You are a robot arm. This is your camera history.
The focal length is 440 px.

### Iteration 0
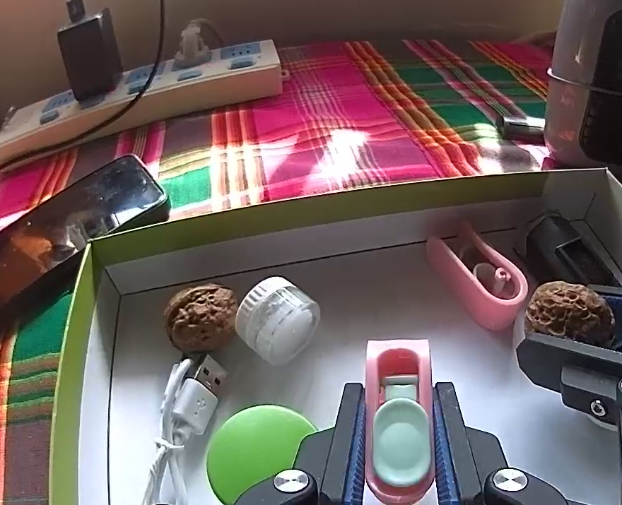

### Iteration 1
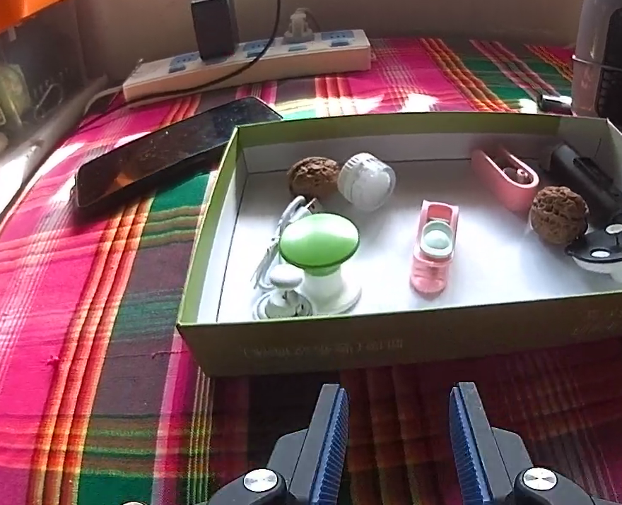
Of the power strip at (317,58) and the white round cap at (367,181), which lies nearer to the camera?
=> the white round cap
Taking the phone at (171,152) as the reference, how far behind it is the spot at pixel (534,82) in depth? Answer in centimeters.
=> 7.4 cm
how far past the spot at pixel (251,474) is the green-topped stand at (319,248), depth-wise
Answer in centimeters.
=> 9.3 cm
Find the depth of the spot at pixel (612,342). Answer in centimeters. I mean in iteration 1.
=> 15.6 cm
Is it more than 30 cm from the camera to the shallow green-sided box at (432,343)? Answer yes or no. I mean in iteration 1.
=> no
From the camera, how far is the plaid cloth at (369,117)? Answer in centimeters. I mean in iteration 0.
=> 29.0 cm
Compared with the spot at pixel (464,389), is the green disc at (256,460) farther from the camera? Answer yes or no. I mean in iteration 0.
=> no
